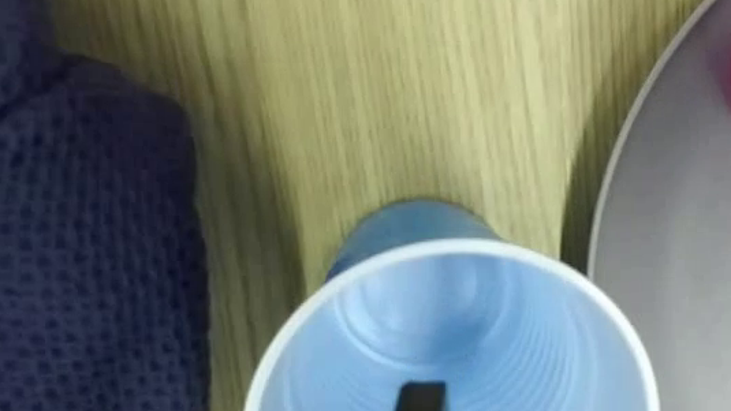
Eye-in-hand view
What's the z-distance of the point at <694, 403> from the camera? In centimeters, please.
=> 34.2 centimeters
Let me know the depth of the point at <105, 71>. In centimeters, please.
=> 27.9 centimeters
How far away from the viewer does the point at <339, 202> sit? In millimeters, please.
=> 326 millimeters
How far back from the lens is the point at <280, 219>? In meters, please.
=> 0.326 meters
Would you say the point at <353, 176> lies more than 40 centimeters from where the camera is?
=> No
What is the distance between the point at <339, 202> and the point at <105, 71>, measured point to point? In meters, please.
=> 0.082 meters
